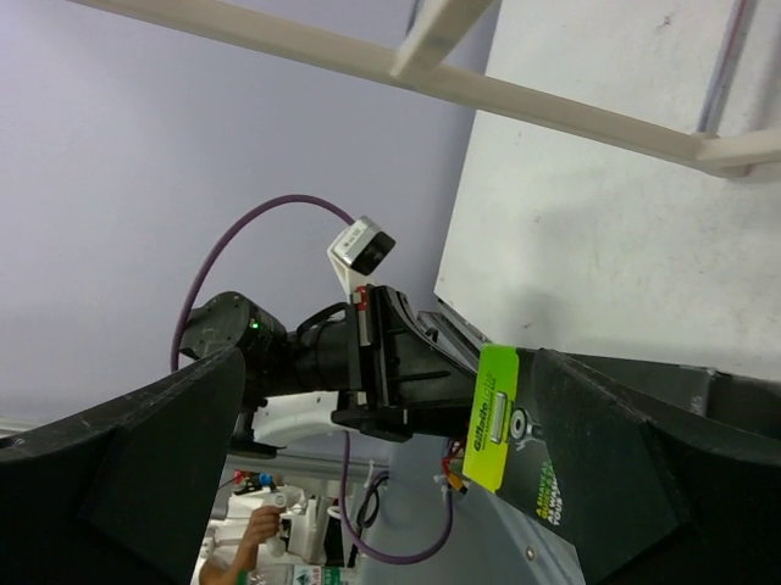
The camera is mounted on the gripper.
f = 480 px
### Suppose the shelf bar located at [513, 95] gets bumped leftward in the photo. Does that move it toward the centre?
Yes.

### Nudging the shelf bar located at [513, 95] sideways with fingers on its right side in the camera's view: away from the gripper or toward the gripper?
Toward the gripper.

